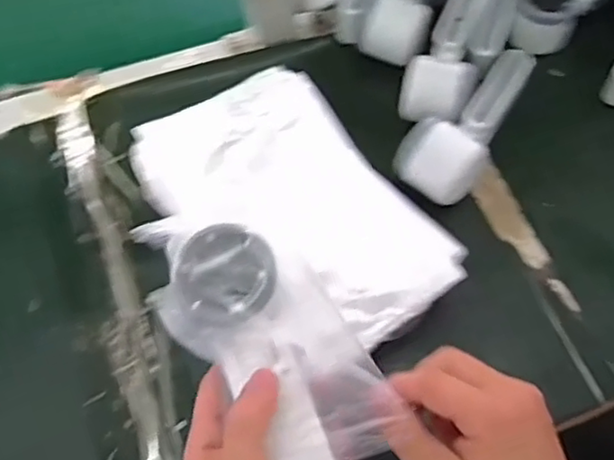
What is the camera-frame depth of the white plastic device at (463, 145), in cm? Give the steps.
Edges: (513, 50), (433, 202)
Physical size across the line of sight ≈ 14.9 cm
Apparent size = sqrt((513 - 433)^2 + (202 - 50)^2) = 172 px
Focal length ≈ 650 px
Distance = focal length * physical size / apparent size = 650 * 14.9 / 172 = 56.3 cm
